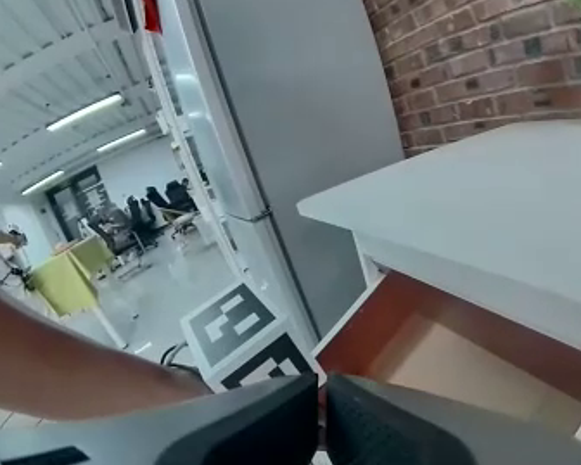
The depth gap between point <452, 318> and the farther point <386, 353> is 6.5 cm.
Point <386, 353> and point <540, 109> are 63.9 cm apart.
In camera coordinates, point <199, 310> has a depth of 20.0 cm.
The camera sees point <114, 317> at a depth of 264.8 cm.
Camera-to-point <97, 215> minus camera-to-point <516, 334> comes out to 420.7 cm.
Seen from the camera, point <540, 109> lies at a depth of 42.0 cm.
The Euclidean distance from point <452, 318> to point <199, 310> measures 31.5 cm.
